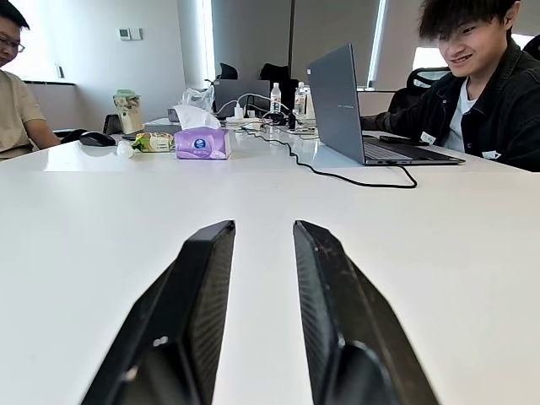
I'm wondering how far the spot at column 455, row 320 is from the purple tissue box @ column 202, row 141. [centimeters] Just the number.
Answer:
57.3
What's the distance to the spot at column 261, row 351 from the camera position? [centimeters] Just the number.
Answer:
15.9
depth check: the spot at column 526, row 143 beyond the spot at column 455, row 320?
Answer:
Yep.
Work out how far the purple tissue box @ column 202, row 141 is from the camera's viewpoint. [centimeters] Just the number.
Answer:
60.3
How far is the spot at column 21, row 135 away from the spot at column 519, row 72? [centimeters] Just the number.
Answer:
167.5
